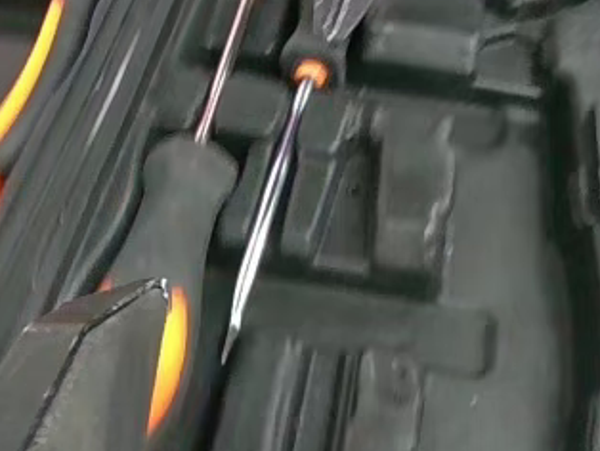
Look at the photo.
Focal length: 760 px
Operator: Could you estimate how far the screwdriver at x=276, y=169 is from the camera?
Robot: 19.7 cm
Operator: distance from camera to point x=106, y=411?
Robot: 8.0 cm
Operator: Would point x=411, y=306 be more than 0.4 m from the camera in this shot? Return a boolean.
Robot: false
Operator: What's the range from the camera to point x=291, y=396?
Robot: 16.6 cm
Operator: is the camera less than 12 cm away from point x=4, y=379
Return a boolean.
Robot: true
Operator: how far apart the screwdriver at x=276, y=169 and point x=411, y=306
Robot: 5.0 cm
